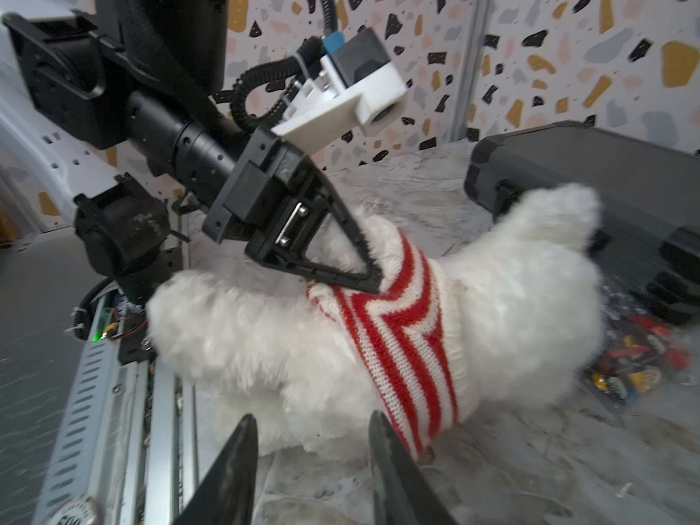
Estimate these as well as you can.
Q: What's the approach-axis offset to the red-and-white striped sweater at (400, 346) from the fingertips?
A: About 0.059 metres, forward only.
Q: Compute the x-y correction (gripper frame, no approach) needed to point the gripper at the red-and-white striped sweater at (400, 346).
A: The gripper should go 0.048 metres right and 0.022 metres down.
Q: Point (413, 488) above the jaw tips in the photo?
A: No.
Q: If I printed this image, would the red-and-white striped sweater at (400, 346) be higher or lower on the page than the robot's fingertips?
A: The red-and-white striped sweater at (400, 346) is higher in the image.
